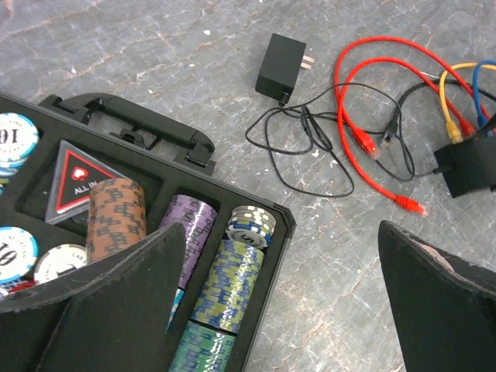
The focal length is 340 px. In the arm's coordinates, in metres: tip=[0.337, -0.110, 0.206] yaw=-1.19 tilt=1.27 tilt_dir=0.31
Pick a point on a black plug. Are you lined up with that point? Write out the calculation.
Black plug: pixel (284, 60)
Spot straight below the gripper: (244, 270)
Offset right in the image ≈ 0.042 m
Offset up in the image ≈ 0.247 m
Image right, in the arm's axes = (cos(yaw), sin(yaw)) = (cos(-1.19), sin(-1.19)) = (0.372, -0.928)
Image up, in the arm's axes = (-sin(yaw), cos(yaw)) = (0.928, 0.372)
Move = offset right × image right + offset up × image up = 0.042 × (0.372, -0.928) + 0.247 × (0.928, 0.372) = (0.245, 0.053) m
New position = tip + move = (0.337, -0.110) + (0.245, 0.053) = (0.582, -0.057) m
Length of the move = √(0.245² + 0.053²) = 0.251 m
Lined up (within 0.02 m)? 0.251 ≥ 0.02, so no
